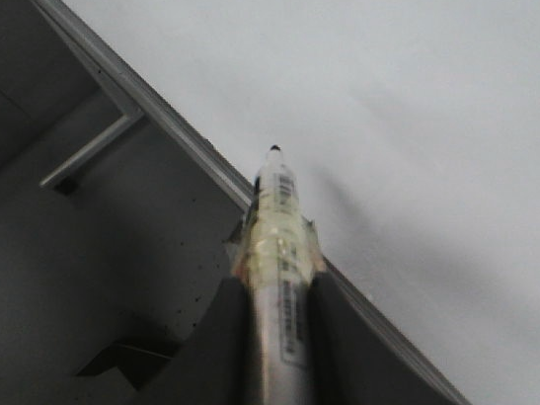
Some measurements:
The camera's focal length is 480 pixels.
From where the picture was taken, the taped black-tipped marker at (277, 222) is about 0.13 m away.
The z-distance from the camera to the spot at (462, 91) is 0.20 m.
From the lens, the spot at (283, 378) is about 0.09 m away.
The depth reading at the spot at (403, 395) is 0.07 m.
